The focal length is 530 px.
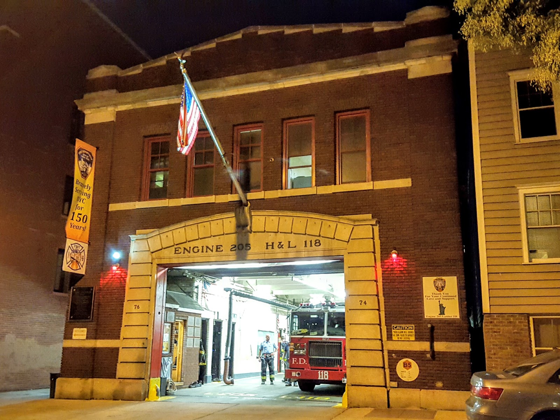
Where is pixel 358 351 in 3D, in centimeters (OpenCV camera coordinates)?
(184, 333, 1252)

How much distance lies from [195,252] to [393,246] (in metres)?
5.38

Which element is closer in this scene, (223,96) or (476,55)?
(476,55)

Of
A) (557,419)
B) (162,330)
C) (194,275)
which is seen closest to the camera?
(557,419)

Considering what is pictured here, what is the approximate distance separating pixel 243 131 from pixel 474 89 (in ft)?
20.7

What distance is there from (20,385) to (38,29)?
1316 centimetres

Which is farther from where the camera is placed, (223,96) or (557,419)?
(223,96)

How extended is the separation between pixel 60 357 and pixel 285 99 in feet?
43.8

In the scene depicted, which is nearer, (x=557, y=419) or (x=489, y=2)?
(x=557, y=419)

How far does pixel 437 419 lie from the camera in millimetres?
10562

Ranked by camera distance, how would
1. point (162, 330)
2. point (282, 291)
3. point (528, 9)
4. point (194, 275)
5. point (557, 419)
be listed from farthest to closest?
point (282, 291)
point (194, 275)
point (162, 330)
point (528, 9)
point (557, 419)

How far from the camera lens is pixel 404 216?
1297 cm

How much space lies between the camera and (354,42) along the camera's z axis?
14578mm

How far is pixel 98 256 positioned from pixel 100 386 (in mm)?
3648

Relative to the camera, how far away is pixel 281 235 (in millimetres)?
13898

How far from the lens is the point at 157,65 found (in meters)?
16.7

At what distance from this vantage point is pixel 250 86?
15102 mm

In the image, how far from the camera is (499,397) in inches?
288

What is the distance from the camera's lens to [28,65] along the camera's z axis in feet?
65.0

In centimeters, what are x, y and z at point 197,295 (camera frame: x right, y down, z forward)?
(-303, 315, 1950)

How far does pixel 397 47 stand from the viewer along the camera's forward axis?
14094 mm

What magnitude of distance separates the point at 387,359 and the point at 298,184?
16.7 ft

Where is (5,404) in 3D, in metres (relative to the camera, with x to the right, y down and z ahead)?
(-7.21, 5.10, 13.95)
